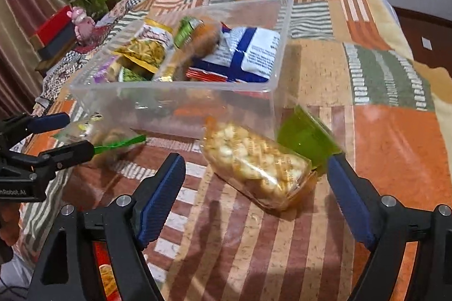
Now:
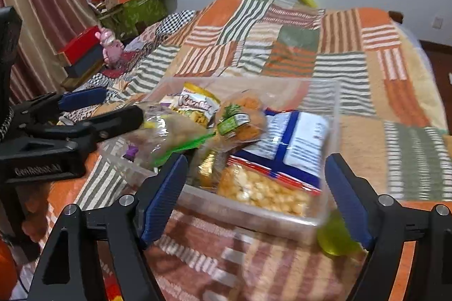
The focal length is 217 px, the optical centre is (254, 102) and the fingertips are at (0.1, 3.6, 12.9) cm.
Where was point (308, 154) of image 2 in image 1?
[264, 60]
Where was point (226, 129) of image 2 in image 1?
[182, 38]
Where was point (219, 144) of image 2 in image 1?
[177, 59]
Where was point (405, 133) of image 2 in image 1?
[366, 51]
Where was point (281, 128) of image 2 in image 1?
[237, 37]
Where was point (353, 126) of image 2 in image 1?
[313, 46]
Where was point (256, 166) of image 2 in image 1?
[214, 76]
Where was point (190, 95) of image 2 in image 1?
[150, 28]
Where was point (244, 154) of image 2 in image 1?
[202, 64]
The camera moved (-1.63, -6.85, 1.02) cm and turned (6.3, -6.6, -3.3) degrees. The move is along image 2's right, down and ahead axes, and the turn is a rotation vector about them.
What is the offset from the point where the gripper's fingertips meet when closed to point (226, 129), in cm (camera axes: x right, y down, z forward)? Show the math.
Match in image 1: (182, 38)
Lens distortion: too large to triangulate
Depth ≈ 19.6 cm
Right of the camera = (x - centre x) × depth / focal length = (226 - 254) × 19.6 / 217 = -2.5 cm
Down from the camera = (y - centre y) × depth / focal length = (129 - 102) × 19.6 / 217 = 2.4 cm
From the fingertips = (right, down, depth) - fingertips = (-2.5, 2.4, 19.6) - (0.1, 3.6, 12.9) = (-2.6, -1.2, 6.7) cm
If I closed now, would that point be between the fingertips? no
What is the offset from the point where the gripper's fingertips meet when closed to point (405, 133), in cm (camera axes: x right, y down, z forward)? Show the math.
Match in image 1: (366, 51)
Lens distortion: too large to triangulate
Depth ≈ 22.0 cm
Right of the camera ≈ 18.7 cm
Down from the camera ≈ 3.8 cm
From the fingertips = (right, down, depth) - fingertips = (18.7, 3.8, 22.0) - (0.1, 3.6, 12.9) = (18.6, 0.2, 9.1) cm
If I closed now, would that point be between the fingertips? no
